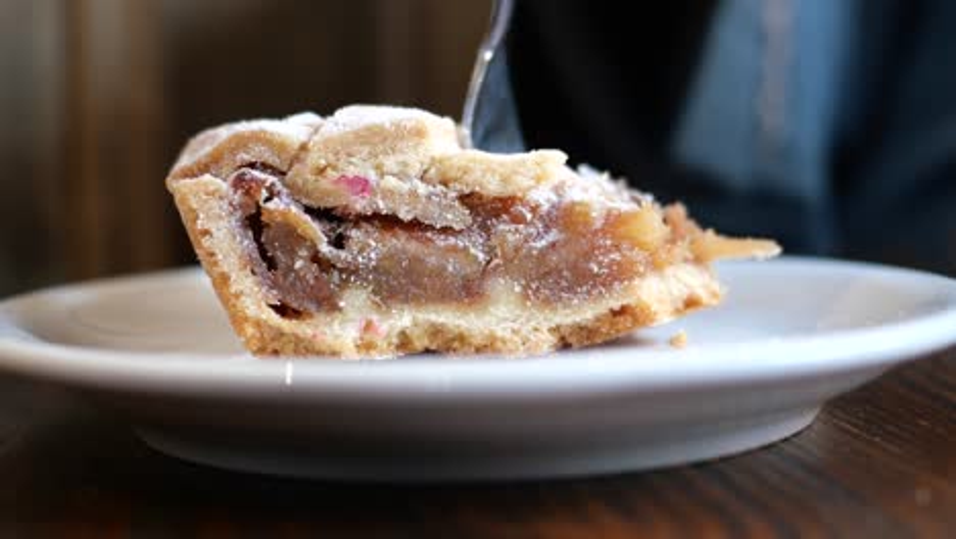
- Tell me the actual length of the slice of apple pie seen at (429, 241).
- 0.120 meters
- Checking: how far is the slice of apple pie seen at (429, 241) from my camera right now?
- 0.377 meters
